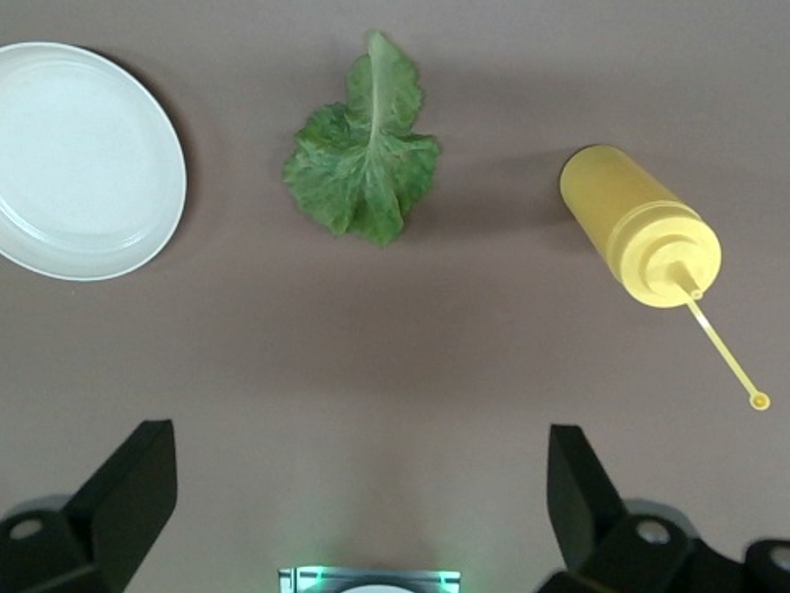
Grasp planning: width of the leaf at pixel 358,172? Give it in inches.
About 4 in, judging by the image.

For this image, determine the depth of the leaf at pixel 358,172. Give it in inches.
The camera is 20 in from the leaf at pixel 358,172.

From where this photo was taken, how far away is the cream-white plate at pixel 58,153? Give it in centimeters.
Maybe 52 cm.

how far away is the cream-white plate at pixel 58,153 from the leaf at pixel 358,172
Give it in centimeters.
About 25 cm.

